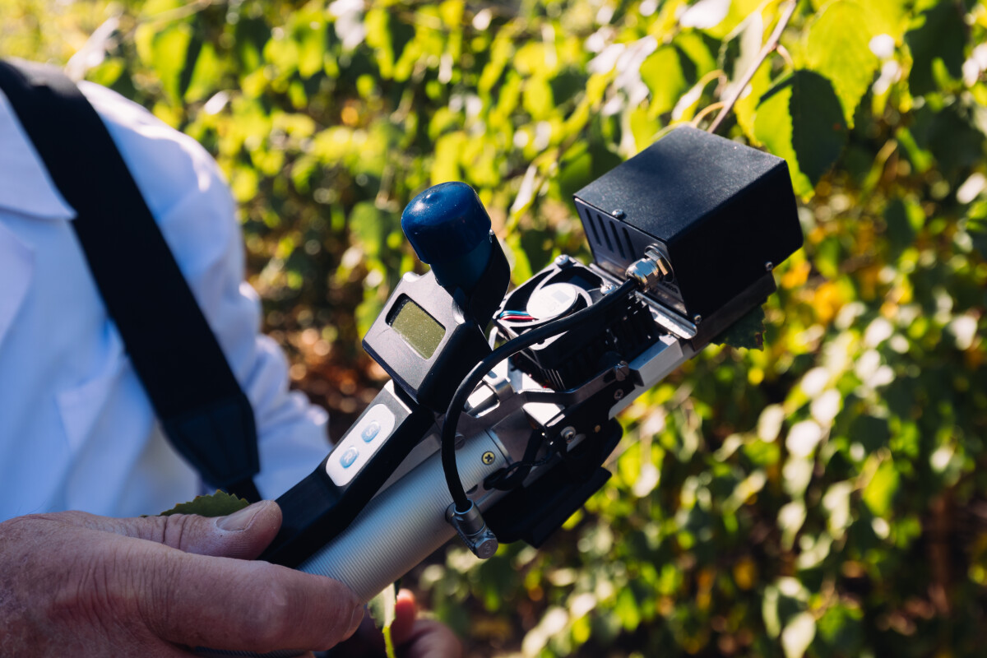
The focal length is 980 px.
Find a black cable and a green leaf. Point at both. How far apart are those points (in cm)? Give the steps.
Black cable: pixel (493, 362), depth ~ 39.2 cm
Green leaf: pixel (803, 127), depth ~ 47.8 cm
Difference across the image ~ 18.9 cm
Depth difference = 47.8 - 39.2 = 8.6 cm
Total distance = sqrt(difference across the image**2 + depth difference**2) = sqrt(18.9**2 + 8.6**2) = 20.8 cm
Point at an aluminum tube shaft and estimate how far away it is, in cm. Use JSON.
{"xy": [400, 524], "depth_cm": 41.6}
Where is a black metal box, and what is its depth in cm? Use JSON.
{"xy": [694, 216], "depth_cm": 41.1}
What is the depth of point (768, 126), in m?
0.482
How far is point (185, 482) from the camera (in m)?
0.660
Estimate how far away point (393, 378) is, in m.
0.418
